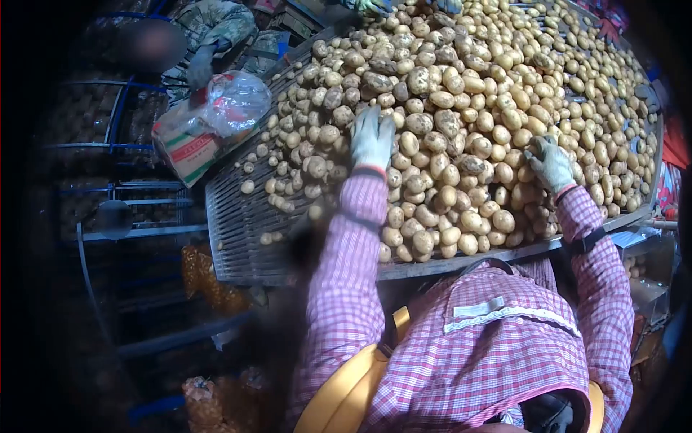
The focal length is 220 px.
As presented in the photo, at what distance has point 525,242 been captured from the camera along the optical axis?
42.3 centimetres

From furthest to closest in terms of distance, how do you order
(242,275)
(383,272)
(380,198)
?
(242,275) > (383,272) > (380,198)

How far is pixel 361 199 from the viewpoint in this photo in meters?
0.38

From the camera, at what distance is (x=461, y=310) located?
242 millimetres

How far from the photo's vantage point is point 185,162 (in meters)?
0.59

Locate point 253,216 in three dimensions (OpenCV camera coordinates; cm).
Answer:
(-47.0, -2.6, 91.7)

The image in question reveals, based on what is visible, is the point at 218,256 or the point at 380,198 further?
the point at 218,256

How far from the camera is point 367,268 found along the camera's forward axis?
368 millimetres

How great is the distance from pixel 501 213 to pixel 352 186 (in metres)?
0.35

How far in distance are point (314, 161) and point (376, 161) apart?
27.7 centimetres

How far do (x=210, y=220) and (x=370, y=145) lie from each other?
1116 mm

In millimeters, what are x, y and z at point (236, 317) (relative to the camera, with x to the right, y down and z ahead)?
(-1259, 980, 1875)

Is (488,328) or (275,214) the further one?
(275,214)

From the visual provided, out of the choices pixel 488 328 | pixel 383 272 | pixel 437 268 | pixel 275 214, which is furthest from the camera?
pixel 275 214

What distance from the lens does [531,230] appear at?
0.41 metres

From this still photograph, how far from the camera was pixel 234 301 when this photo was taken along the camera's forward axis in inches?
70.40

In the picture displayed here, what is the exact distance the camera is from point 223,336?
1.76 meters

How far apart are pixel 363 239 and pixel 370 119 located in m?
0.24

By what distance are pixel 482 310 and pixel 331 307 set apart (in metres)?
0.20

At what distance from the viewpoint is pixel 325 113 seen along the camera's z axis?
59.7 centimetres

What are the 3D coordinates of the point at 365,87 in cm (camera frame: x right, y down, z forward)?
(1.8, -34.3, 48.9)

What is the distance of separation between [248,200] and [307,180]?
406mm

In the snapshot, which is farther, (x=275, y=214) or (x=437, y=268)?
(x=275, y=214)
